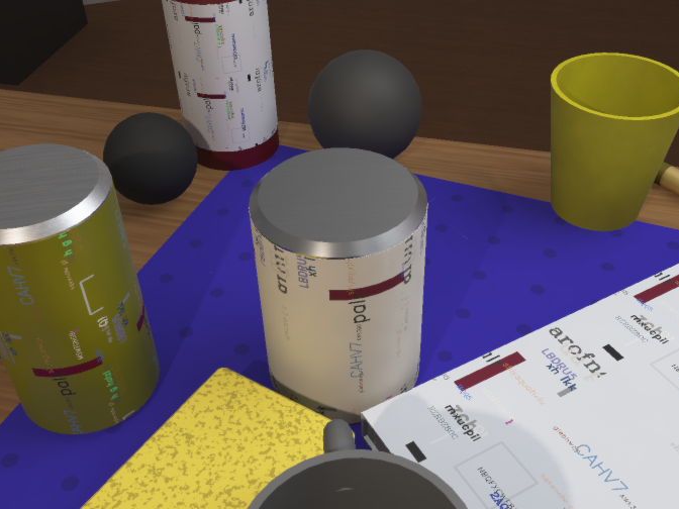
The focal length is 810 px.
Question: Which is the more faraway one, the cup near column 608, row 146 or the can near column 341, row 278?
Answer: cup

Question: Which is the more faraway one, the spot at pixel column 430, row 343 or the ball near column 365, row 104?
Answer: ball near column 365, row 104

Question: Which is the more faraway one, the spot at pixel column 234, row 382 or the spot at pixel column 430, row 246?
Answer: spot at pixel column 430, row 246

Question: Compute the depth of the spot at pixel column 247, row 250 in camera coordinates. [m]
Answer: 0.478

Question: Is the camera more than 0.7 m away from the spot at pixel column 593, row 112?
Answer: no

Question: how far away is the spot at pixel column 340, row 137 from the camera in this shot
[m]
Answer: 0.502

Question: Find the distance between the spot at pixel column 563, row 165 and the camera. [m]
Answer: 0.466

